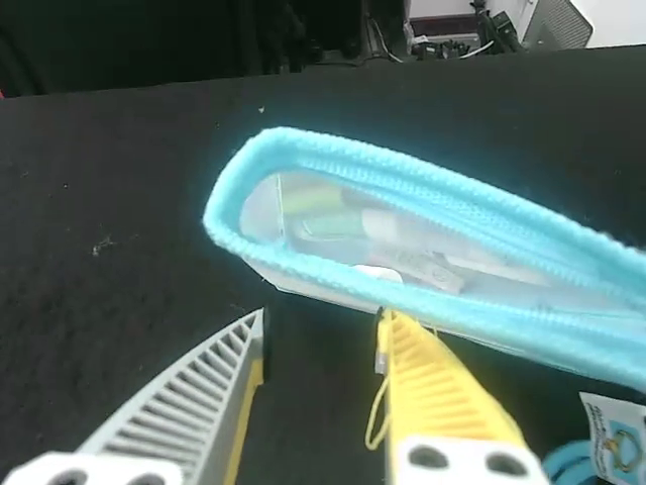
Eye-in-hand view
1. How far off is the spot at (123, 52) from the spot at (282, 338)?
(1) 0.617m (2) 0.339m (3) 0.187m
1
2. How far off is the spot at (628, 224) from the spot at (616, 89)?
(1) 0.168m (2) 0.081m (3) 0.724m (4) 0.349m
1
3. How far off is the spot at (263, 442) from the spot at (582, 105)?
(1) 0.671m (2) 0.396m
2
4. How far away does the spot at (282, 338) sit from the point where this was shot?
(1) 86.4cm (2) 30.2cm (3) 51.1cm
2
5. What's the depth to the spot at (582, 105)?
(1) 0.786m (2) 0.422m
2
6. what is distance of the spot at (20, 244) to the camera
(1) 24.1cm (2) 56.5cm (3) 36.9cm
3
